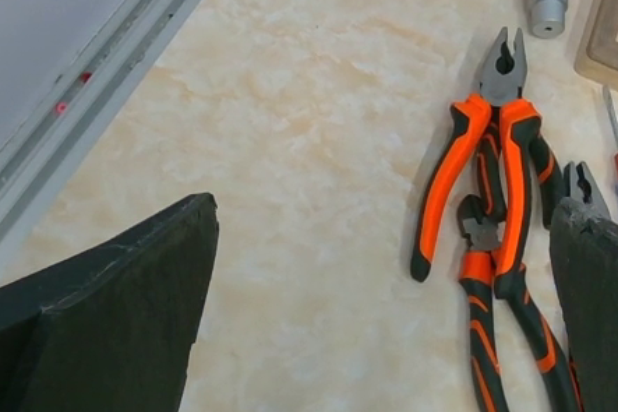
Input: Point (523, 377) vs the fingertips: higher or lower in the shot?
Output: Point (523, 377) is lower in the shot.
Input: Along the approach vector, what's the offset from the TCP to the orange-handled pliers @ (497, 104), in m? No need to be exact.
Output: 0.20 m ahead.
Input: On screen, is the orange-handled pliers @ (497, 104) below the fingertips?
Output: No.
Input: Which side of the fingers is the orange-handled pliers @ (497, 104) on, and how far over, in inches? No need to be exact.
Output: Roughly 3 in to the right for the orange-handled pliers @ (497, 104).
